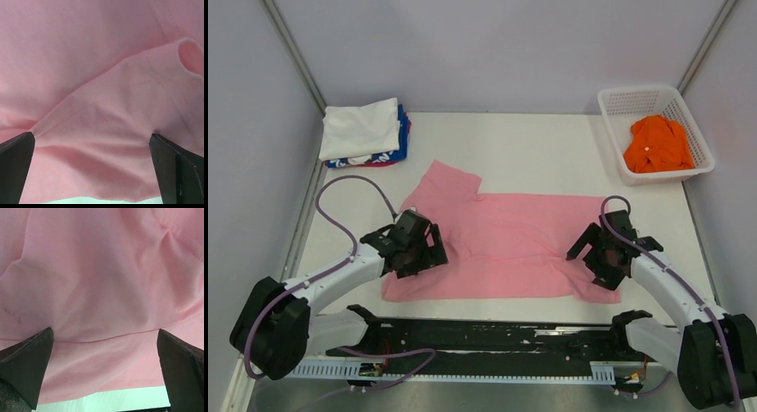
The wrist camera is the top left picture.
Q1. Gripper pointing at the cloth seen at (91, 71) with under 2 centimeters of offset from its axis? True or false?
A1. false

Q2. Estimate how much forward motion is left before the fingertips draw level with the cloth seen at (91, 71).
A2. I'd say 33 millimeters.

